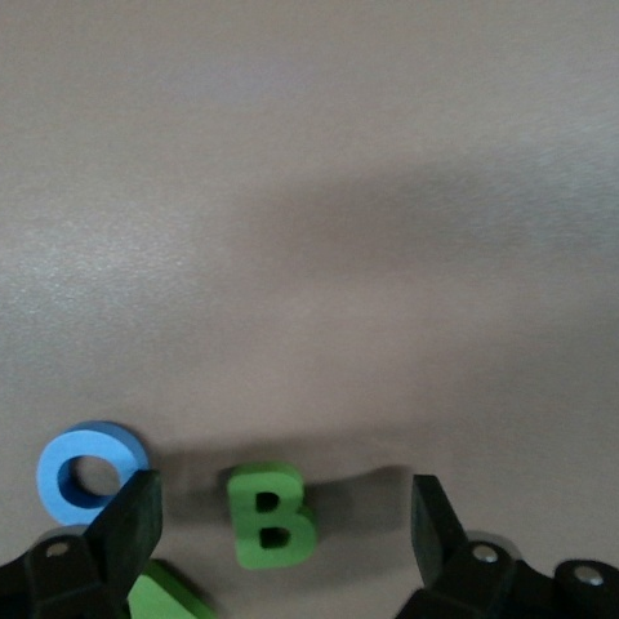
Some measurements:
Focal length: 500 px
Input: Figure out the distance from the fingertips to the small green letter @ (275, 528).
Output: 0.008 metres
